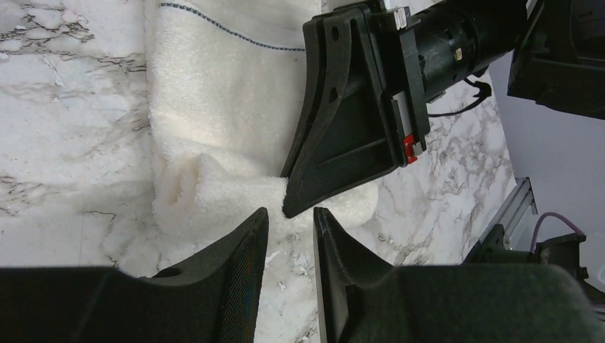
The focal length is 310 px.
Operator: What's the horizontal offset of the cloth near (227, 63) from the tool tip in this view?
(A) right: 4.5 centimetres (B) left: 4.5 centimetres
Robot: (B) left: 4.5 centimetres
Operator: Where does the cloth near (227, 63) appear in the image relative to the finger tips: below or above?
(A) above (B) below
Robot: (A) above
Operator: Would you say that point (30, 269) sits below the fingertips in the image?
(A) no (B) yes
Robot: (B) yes
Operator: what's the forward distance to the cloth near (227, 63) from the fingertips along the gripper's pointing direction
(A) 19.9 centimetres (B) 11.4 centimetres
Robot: (B) 11.4 centimetres
